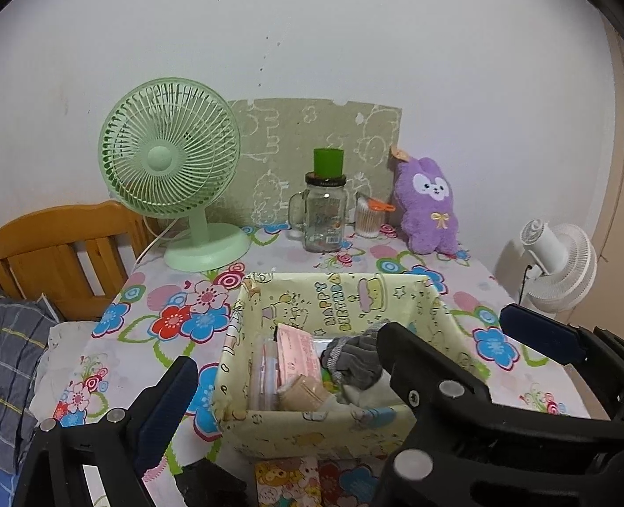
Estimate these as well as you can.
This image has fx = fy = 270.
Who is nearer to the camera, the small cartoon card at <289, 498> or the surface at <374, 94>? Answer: the small cartoon card at <289, 498>
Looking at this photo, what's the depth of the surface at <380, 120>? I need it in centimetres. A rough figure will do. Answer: about 53 cm
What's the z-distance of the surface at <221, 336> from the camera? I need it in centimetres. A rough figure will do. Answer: about 31 cm
